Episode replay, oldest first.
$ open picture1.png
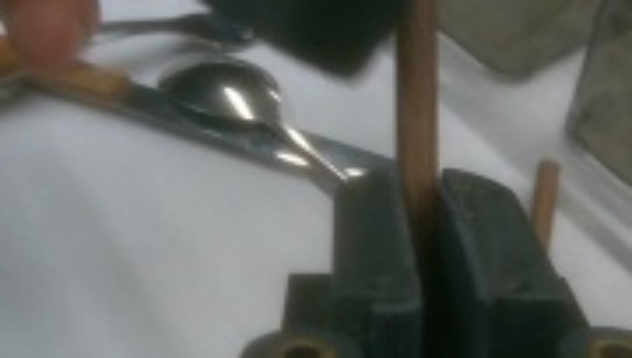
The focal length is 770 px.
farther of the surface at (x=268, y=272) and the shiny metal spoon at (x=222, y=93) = the shiny metal spoon at (x=222, y=93)
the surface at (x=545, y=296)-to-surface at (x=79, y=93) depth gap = 20.1 centimetres
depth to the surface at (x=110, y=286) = 22.5 centimetres
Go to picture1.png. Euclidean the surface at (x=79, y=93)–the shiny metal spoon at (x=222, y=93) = 5.0 centimetres
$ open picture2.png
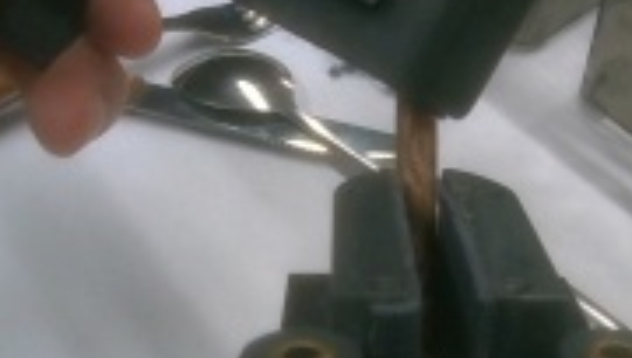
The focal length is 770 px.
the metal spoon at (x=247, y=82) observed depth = 27.5 centimetres
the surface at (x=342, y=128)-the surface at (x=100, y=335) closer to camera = the surface at (x=100, y=335)
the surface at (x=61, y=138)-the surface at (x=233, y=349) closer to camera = the surface at (x=61, y=138)
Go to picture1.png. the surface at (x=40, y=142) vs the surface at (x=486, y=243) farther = the surface at (x=40, y=142)
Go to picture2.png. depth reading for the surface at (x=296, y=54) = 28.9 centimetres
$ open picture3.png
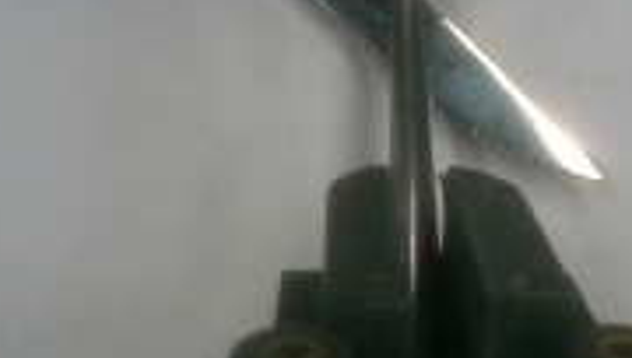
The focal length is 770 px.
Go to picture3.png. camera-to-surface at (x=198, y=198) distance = 14.0 centimetres
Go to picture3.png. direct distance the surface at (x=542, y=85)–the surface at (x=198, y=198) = 6.9 centimetres
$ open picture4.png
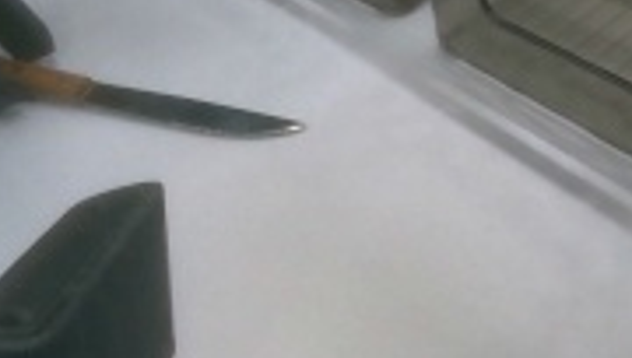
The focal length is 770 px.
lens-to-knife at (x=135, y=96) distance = 33.2 centimetres
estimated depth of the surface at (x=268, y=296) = 24.9 centimetres
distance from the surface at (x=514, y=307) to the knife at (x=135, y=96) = 18.8 centimetres
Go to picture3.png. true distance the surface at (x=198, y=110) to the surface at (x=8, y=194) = 3.7 centimetres
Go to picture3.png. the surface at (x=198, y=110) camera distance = 14.6 centimetres
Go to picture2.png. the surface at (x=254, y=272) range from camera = 22.8 centimetres
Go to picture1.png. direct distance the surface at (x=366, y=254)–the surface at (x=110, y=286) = 16.0 centimetres
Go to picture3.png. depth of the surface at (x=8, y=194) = 14.1 centimetres
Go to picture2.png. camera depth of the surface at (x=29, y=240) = 24.2 centimetres
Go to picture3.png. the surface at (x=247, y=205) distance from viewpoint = 13.9 centimetres
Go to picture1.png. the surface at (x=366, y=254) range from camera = 8.0 centimetres
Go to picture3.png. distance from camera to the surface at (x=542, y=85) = 14.6 centimetres
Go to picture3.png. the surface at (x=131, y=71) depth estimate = 14.9 centimetres
